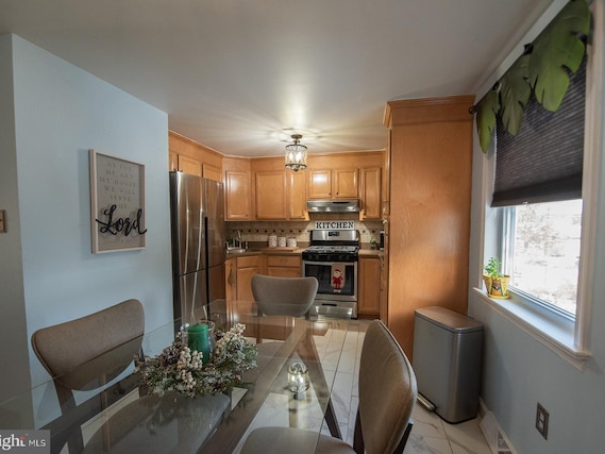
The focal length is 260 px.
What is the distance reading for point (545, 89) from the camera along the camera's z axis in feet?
3.28

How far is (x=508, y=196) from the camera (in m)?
1.42

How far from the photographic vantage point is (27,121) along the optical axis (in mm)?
1472

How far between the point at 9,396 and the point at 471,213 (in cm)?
314

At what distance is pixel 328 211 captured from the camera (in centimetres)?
372

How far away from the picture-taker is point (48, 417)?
3.49 feet

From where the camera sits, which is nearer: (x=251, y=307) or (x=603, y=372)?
(x=603, y=372)

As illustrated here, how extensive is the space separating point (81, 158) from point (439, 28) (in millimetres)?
2233

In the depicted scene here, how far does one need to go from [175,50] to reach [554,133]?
196cm

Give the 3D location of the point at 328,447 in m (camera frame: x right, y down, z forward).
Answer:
(0.10, 0.86, 0.99)

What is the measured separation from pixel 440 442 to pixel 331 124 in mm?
2615

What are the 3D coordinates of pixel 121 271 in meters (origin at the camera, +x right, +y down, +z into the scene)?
(-1.36, 0.34, 2.02)

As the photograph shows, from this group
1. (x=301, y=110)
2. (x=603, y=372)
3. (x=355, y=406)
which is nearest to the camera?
(x=603, y=372)

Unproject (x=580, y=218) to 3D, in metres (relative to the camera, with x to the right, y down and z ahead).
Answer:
(1.17, -0.04, 1.00)

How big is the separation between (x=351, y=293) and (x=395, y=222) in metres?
1.65

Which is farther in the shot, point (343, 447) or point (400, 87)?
point (400, 87)

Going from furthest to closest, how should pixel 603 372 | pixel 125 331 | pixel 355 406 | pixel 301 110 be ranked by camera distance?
pixel 301 110 > pixel 355 406 > pixel 125 331 > pixel 603 372

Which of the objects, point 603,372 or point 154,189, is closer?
point 603,372

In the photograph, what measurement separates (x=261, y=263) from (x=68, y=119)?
260cm

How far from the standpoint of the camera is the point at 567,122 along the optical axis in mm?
984

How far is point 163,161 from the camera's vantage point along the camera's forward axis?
2.42 m

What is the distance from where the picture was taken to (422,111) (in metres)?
1.98

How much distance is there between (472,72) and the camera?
1609 mm
